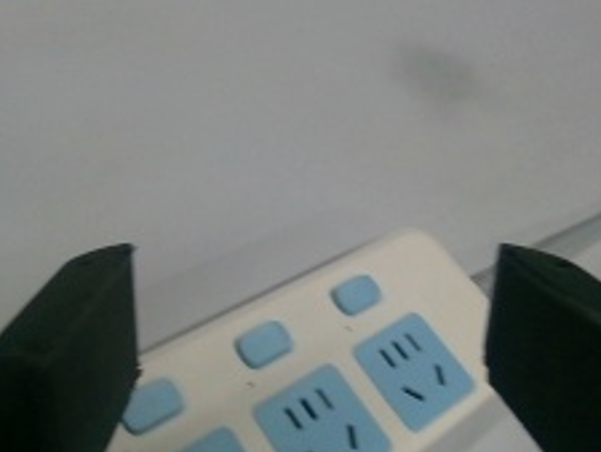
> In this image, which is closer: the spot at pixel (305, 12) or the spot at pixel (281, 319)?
The spot at pixel (281, 319).
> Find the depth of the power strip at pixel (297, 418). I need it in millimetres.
Approximately 178 mm.
